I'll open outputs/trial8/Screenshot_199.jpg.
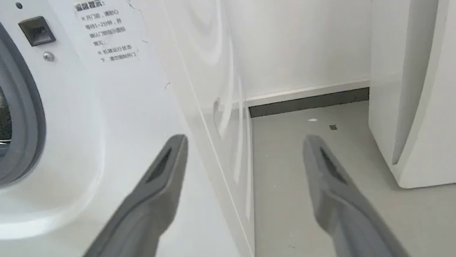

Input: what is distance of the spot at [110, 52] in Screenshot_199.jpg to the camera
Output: 9.3 in
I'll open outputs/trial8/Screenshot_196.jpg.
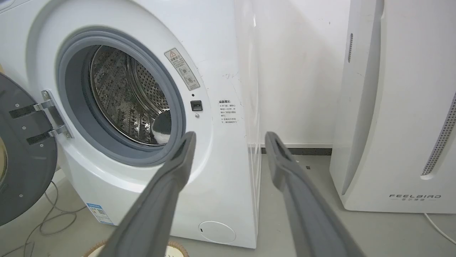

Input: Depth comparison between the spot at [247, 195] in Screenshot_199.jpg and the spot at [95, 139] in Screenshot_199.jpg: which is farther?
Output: the spot at [247, 195] in Screenshot_199.jpg
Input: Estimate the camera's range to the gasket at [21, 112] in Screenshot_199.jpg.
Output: 11.9 in
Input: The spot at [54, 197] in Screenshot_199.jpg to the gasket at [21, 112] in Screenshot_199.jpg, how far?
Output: 5.5 in
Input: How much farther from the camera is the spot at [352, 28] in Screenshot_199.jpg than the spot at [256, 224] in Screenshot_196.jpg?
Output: 8.5 in
